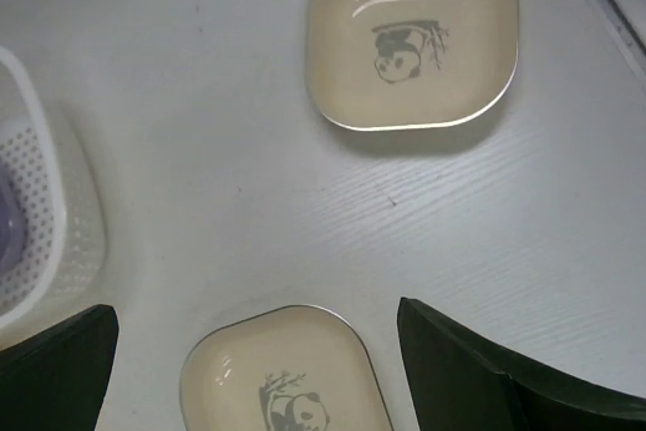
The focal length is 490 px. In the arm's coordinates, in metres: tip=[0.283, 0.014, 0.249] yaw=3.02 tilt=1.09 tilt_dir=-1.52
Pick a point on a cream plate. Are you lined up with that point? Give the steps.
Cream plate: at (413, 24)
Going straight down, the gripper lands at: (368, 328)
Gap right in the image ≈ 0.048 m
Gap up in the image ≈ 0.226 m
Image right, in the arm's axes = (cos(yaw), sin(yaw)) = (cos(3.02), sin(3.02)) = (-0.993, 0.121)
Image up, in the arm's axes = (-sin(yaw), cos(yaw)) = (-0.121, -0.993)
Move = gap right × image right + gap up × image up = 0.048 × (-0.993, 0.121) + 0.226 × (-0.121, -0.993) = (-0.075, -0.219) m
New position = tip + move = (0.283, 0.014) + (-0.075, -0.219) = (0.208, -0.205) m
Length of the move = √((-0.075)² + (-0.219)²) = 0.231 m
Lined up (within 0.02 m)? 0.231 ≥ 0.02, so no
